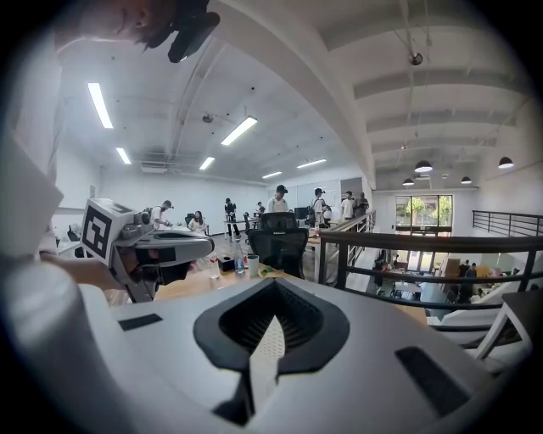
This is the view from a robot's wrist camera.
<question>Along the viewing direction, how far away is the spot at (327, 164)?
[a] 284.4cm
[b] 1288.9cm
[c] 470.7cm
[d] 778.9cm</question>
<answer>[c] 470.7cm</answer>
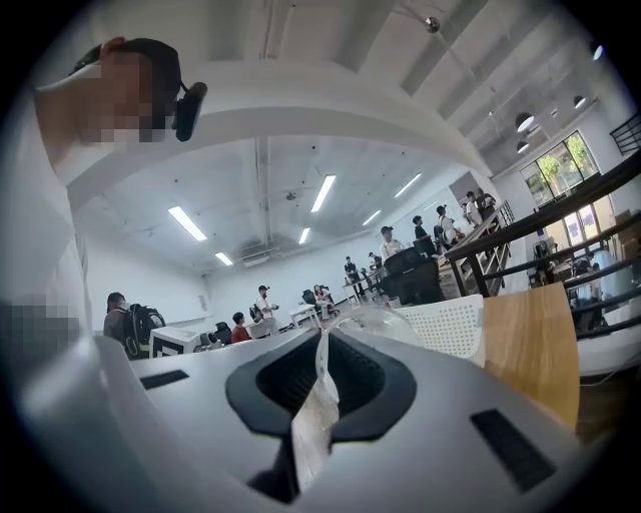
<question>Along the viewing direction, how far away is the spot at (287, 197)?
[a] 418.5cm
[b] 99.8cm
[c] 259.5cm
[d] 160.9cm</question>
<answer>[c] 259.5cm</answer>
